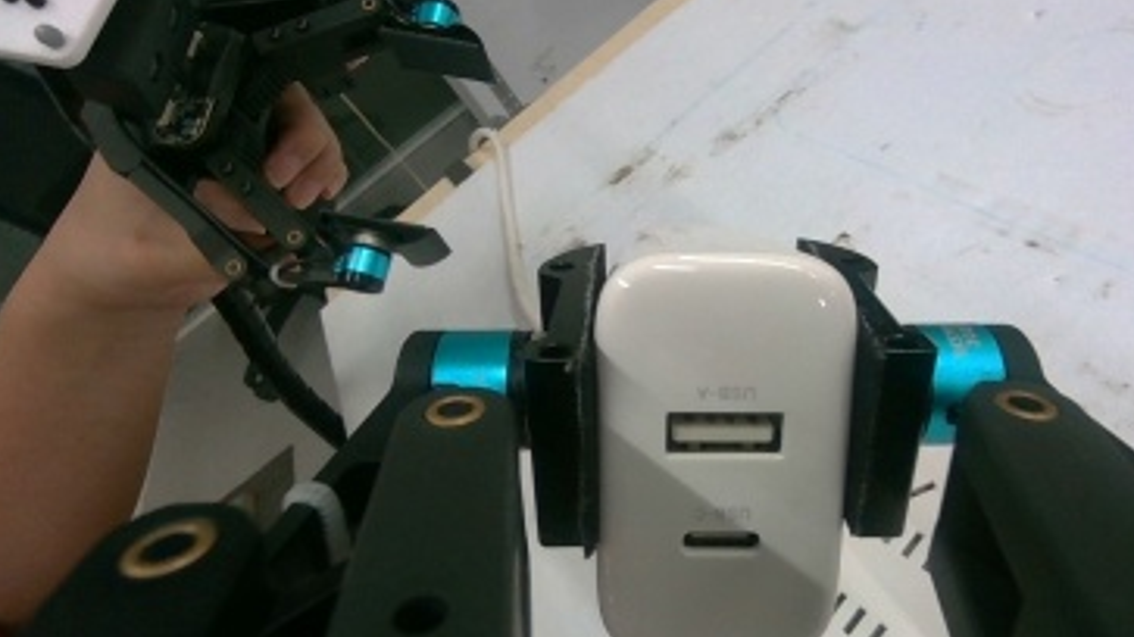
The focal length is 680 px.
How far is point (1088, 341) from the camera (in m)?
0.219
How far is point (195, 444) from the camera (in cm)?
201.8
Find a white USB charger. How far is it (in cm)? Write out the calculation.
Position in the image: (726, 448)
Edge pixels: (601, 455), (845, 455)
Span in pixels = 845 - 601 = 244 px
Physical span ≈ 3.1 cm
Distance = focal length * physical span / span in pixels = 680 * 3.1 / 244 = 8.6 cm
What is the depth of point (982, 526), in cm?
7.1
